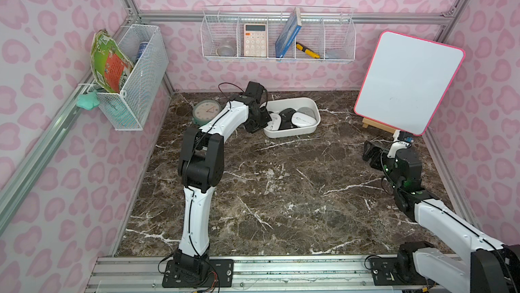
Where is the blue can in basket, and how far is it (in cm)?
(142, 45), 89.5 cm
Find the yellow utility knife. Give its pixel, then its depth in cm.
(307, 51), 99.1 cm
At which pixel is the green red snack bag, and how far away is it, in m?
(111, 67), 0.764 m
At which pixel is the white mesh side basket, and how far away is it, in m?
(130, 109), 0.744 m
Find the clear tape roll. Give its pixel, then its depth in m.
(224, 50), 0.996 m
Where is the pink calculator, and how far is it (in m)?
(255, 34), 0.962 m
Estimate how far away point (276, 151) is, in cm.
102.0
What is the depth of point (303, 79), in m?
1.23
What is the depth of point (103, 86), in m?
0.67
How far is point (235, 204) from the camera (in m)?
0.89
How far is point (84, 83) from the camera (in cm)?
71.1
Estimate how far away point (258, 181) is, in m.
0.94
